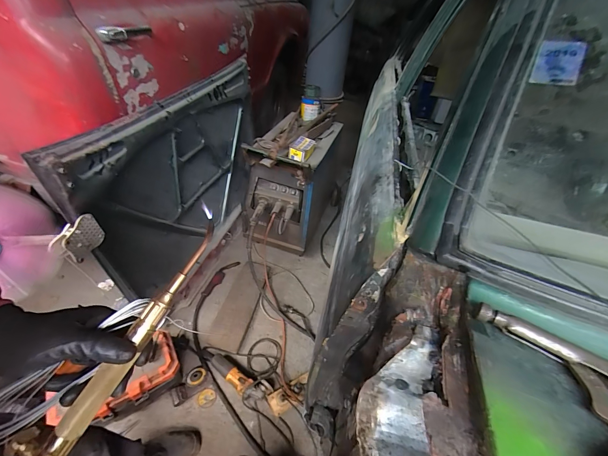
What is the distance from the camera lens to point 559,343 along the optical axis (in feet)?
0.799

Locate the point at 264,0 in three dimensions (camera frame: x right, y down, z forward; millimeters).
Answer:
(-251, -1448, 1817)

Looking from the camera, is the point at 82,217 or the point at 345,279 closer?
the point at 345,279

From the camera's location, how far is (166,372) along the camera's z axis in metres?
1.039

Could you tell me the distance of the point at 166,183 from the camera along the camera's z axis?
121.1 centimetres

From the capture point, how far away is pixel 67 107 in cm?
82.9

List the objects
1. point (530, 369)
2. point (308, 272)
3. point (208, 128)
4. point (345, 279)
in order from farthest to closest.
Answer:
point (308, 272)
point (208, 128)
point (345, 279)
point (530, 369)

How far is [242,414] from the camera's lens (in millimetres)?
1123

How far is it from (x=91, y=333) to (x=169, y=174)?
1028 millimetres

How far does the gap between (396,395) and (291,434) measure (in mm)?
981

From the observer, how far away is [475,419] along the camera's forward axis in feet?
0.759

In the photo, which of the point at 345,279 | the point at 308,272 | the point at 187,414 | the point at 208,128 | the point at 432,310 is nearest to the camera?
the point at 432,310

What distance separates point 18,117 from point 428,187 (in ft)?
4.201

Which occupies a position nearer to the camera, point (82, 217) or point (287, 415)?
point (82, 217)

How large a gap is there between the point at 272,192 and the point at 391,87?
729 mm

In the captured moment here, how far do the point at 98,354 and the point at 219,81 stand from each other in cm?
136.3

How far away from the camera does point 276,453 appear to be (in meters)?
1.053

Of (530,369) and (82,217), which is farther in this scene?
(82,217)

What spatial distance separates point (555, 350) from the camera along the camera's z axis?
241 millimetres

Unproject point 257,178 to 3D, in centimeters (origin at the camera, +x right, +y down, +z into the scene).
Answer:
(-23.6, -24.7, 143.4)

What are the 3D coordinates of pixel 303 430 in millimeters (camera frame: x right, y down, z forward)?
(-2, 779, 1098)

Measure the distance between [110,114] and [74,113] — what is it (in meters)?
0.101

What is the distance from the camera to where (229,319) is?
138.9 cm
